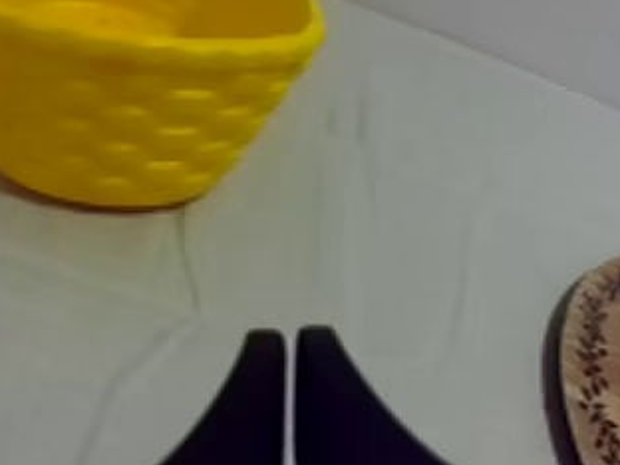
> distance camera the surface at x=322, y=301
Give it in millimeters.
420 mm
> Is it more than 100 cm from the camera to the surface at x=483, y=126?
no
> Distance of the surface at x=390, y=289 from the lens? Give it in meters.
0.443 m
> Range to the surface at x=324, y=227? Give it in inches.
18.5 in
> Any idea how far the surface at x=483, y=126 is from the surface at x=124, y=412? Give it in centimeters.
42.3 cm
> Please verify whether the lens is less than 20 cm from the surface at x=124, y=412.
no
